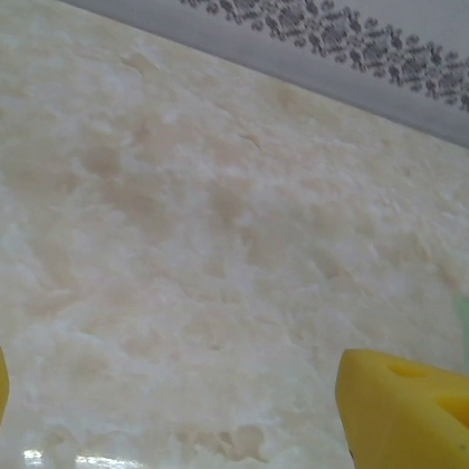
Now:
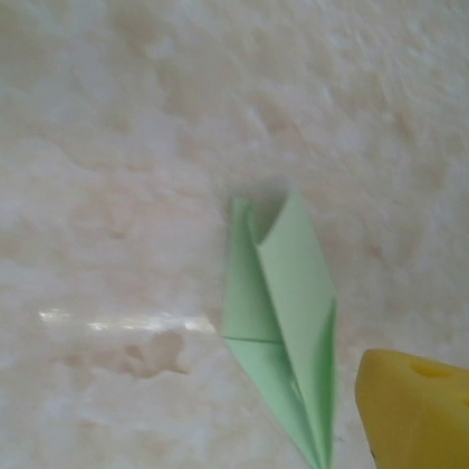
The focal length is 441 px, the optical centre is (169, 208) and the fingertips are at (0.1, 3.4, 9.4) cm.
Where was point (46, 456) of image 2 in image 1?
out of view
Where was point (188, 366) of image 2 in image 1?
[267, 457]
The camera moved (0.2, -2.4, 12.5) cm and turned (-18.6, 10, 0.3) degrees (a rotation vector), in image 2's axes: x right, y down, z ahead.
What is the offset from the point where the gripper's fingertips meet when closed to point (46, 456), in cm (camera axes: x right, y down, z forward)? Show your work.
Same point in image 1: out of view, so can't triangulate
Depth ≈ 23.0 cm
Right of the camera ≈ -6.5 cm
Down from the camera ≈ 13.1 cm
From the fingertips = (right, down, depth) − fingertips = (-6.5, 13.1, 23.0) − (0.1, 3.4, 9.4) = (-6.6, 9.7, 13.6) cm
If I closed now, would that point be between the fingertips? no
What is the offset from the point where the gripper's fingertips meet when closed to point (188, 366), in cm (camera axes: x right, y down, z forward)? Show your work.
Same point in image 1: (267, 457)
Lens distortion: small
Without the rotation = (267, 457) rotated by (18.6, -10, -0.3) degrees = (182, 289)
Shift in y = 289 − 366 = -77 px
Pixels from centre = 289 − 208 = 81 px
Depth = (focal length × move down − pixels from centre × move ahead) ÷ shift = (441 × (-2.4) − 81 × 12.5) ÷ (-77) = (-1058.4 − 1012.5) ÷ (-77) = -2070.9 ÷ (-77) = 26.9 cm
Right of the camera = (x − centre x) × depth ÷ focal length = (188 − 169) × 26.9 ÷ 441 = 1.2 cm
Down from the camera = (y − centre y) × depth ÷ focal length = (366 − 208) × 26.9 ÷ 441 = 9.6 cm
From the fingertips = (right, down, depth) − fingertips = (1.2, 9.6, 26.9) − (0.1, 3.4, 9.4) = (1.1, 6.2, 17.5) cm
If I closed now, would that point be between the fingertips? no
